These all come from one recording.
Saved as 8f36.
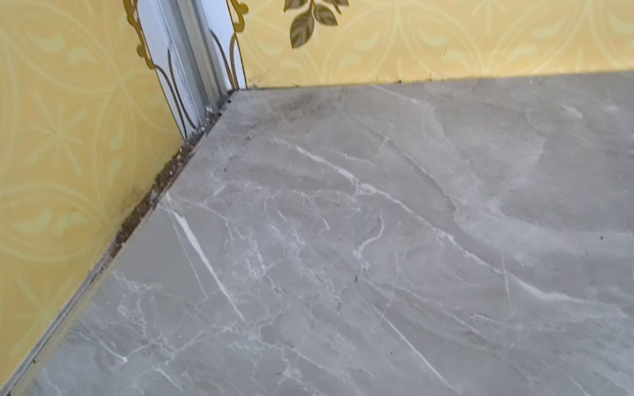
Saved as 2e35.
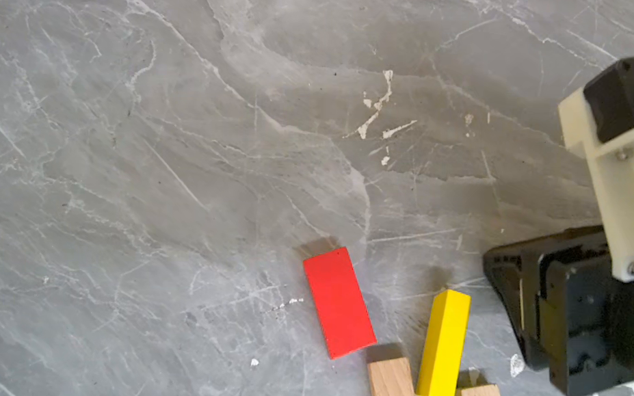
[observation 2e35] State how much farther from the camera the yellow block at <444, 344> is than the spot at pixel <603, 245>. 2.3 inches
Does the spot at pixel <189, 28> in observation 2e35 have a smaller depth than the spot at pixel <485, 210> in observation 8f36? Nope
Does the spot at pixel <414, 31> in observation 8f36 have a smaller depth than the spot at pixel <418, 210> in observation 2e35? Nope
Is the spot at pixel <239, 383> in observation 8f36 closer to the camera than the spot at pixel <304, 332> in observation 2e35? Yep
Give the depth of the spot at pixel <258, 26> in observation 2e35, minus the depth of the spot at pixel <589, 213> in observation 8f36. 2.9 inches
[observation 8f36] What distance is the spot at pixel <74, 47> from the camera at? 15.5 inches
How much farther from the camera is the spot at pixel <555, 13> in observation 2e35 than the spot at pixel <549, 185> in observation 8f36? 2.8 inches
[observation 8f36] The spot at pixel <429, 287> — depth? 10.6 inches
